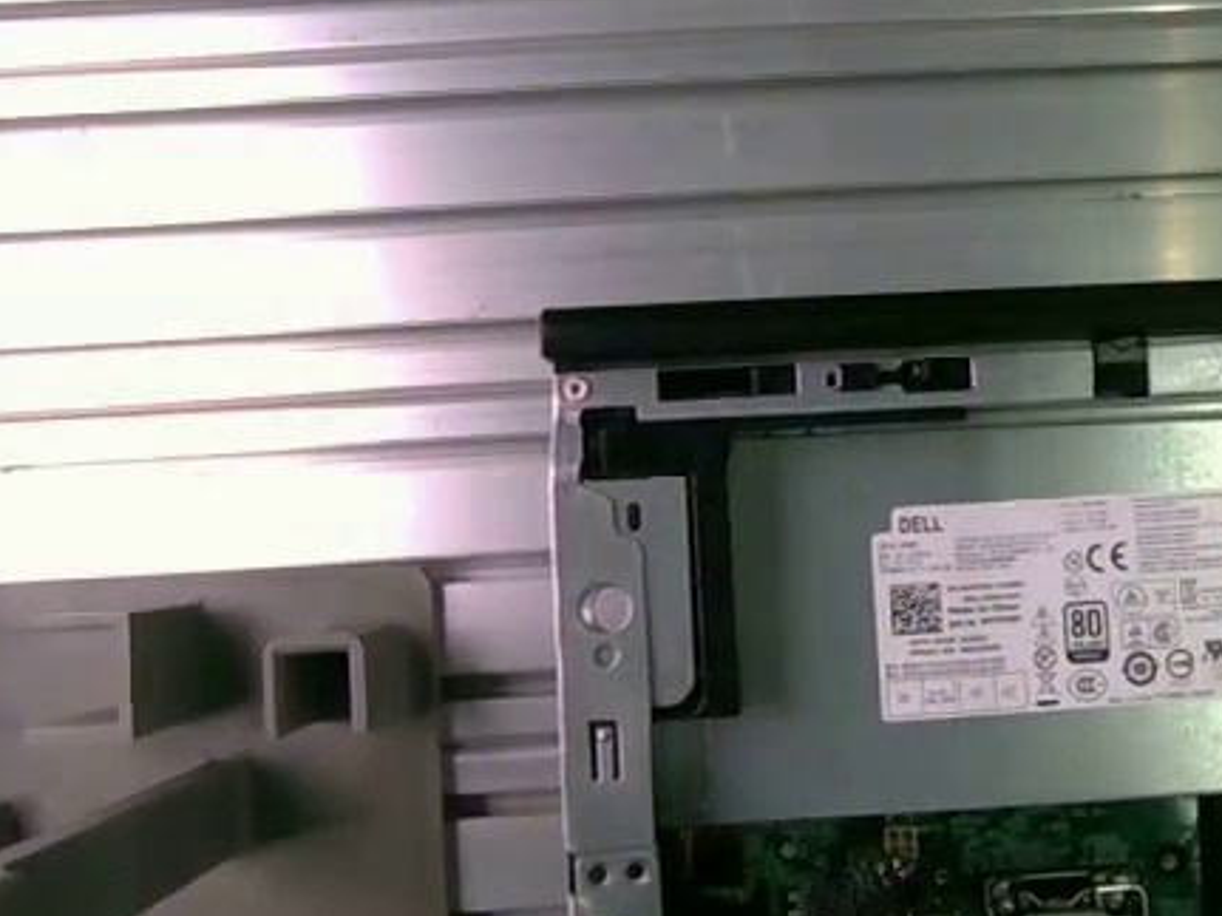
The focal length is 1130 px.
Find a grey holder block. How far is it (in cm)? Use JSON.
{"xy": [364, 682], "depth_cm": 33.4}
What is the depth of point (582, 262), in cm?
38.2
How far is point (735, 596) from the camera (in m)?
0.222
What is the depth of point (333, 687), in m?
0.360
